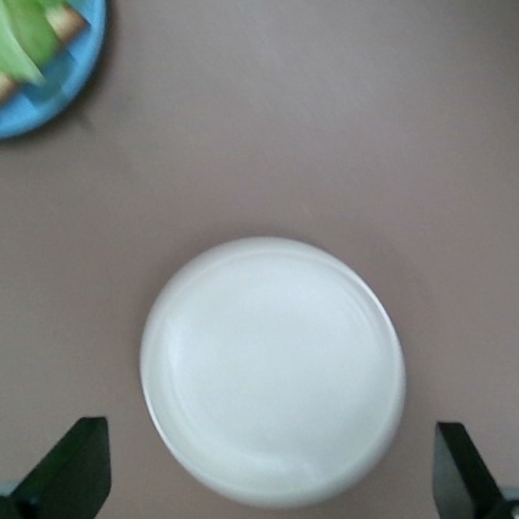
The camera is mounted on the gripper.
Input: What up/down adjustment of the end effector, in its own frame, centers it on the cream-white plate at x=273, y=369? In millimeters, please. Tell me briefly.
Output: You'd move 80 millimetres down.
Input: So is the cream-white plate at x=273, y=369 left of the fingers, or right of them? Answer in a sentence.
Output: For alignment with the cream-white plate at x=273, y=369, the direction of travel is left.
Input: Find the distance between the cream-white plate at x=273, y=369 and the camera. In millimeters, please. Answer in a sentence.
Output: From the lens, the cream-white plate at x=273, y=369 is about 438 millimetres away.
